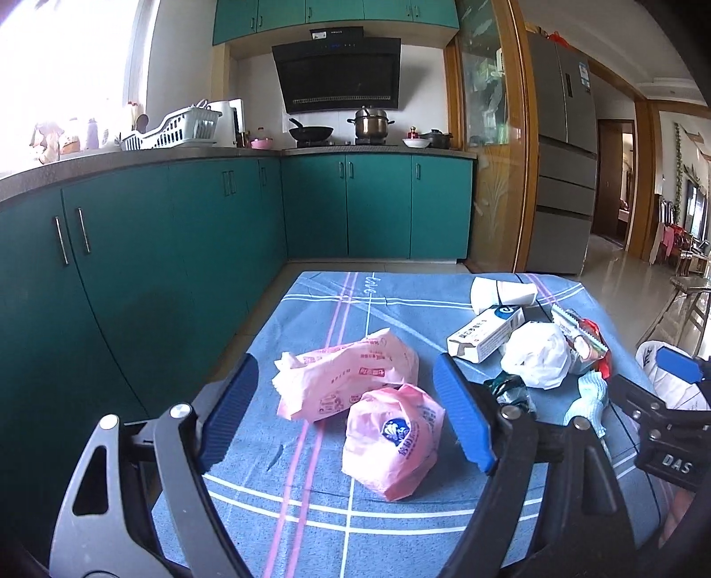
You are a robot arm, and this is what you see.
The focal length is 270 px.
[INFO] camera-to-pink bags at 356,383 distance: 21.9 centimeters
